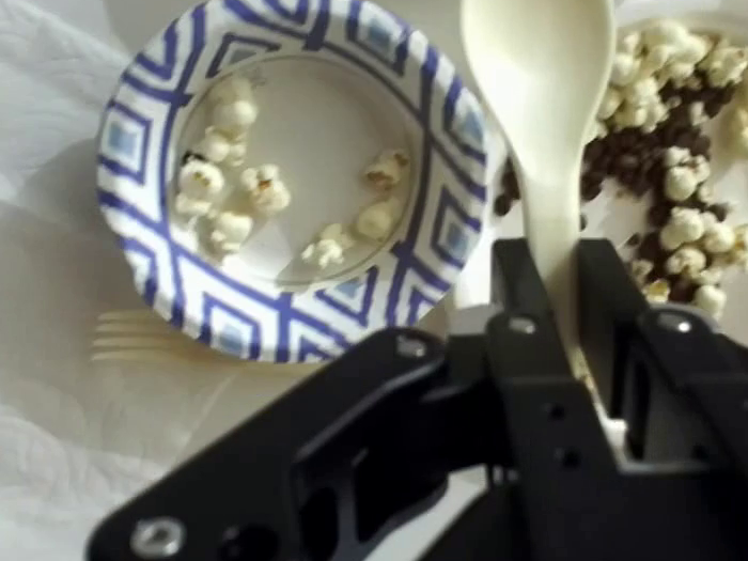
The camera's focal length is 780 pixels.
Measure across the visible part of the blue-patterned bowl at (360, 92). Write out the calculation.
Real size ≈ 14.7 cm
Edge pixels: (97, 174), (486, 174)
Size in pixels = 486 - 97 = 389 px
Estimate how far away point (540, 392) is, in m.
0.10
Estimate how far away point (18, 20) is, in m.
0.30
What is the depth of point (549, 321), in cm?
13.2
